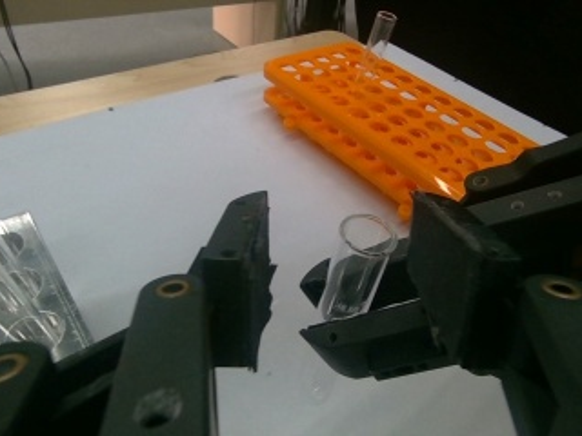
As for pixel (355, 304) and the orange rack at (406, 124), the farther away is the orange rack at (406, 124).
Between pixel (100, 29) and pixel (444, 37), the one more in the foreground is pixel (444, 37).
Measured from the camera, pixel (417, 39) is 118.8 cm away.
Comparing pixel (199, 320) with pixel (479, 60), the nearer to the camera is pixel (199, 320).
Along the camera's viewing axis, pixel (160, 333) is 6.2 cm out.
